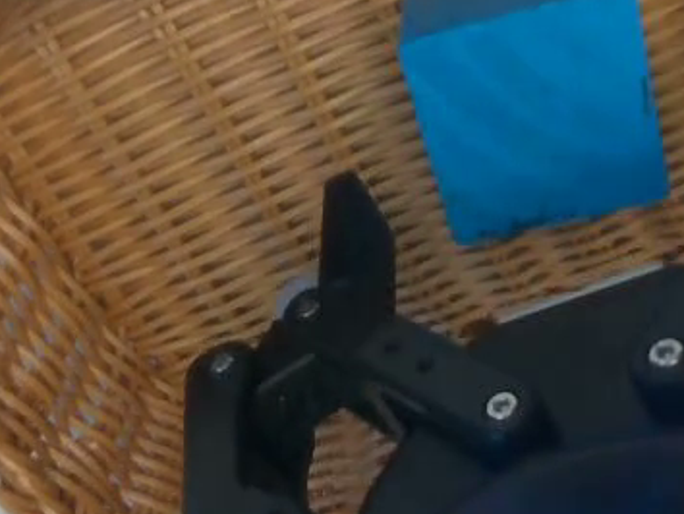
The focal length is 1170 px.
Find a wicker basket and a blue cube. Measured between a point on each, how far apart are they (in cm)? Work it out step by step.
Wicker basket: pixel (29, 184), depth: about 32.1 cm
Blue cube: pixel (536, 82), depth: about 24.8 cm
Gap across the image: about 13.1 cm
Depth gap = 32.1 - 24.8 = 7.3 cm
Straight-line distance = sqrt(gap across the image^2 + depth gap^2) = sqrt(13.1^2 + 7.3^2) = 15.0 cm
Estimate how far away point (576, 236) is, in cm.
32.6
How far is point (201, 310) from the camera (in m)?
0.340
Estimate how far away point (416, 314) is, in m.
0.340
